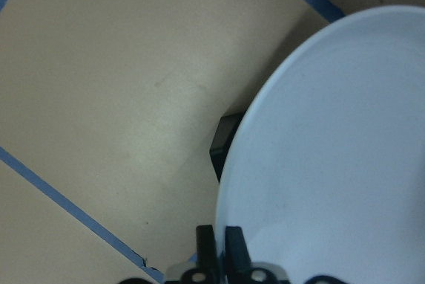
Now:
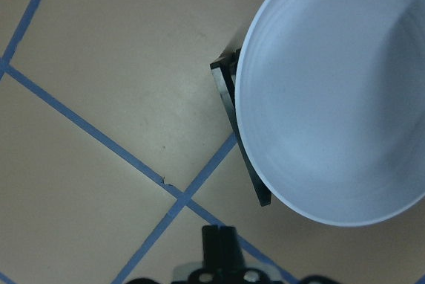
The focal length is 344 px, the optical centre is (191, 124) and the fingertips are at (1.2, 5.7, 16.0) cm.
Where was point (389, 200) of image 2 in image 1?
out of view
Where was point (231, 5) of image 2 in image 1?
[240, 51]
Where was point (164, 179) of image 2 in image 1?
[146, 261]
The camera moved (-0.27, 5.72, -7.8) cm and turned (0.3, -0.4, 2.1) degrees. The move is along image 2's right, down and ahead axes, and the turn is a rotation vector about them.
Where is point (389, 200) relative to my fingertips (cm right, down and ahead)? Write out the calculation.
Match in image 1: out of view, so can't triangulate
Estimated depth ~ 27.1 cm
Right of the camera = (x - centre x) * depth / focal length = (389 - 191) * 27.1 / 344 = 15.6 cm
Down from the camera = (y - centre y) * depth / focal length = (200 - 124) * 27.1 / 344 = 6.0 cm
Offset = (right, down, depth) - fingertips = (15.6, 6.0, 27.1) - (1.2, 5.7, 16.0) = (14.4, 0.3, 11.1) cm
Between the fingers? no
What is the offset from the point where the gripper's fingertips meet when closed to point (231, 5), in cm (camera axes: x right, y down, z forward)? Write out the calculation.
Match in image 1: (240, 51)
Lens distortion: small
Without the rotation = (240, 51) rotated by (-0.3, 0.4, -2.1) degrees = (240, 51)
Shift in y = 51 - 5 = 46 px
Pixels from centre = 51 - 124 = -73 px
Depth = (focal length * move down - pixels from centre * move ahead) / shift = (344 * 5.72 - (-73) * (-7.8)) / 46 = (1967.68 - 569.4) / 46 = 1398.28 / 46 = 30.4 cm
Right of the camera = (x - centre x) * depth / focal length = (231 - 191) * 30.4 / 344 = 3.5 cm
Down from the camera = (y - centre y) * depth / focal length = (5 - 124) * 30.4 / 344 = -10.5 cm
Offset = (right, down, depth) - fingertips = (3.5, -10.5, 30.4) - (1.2, 5.7, 16.0) = (2.3, -16.2, 14.4) cm
Between the fingers? no
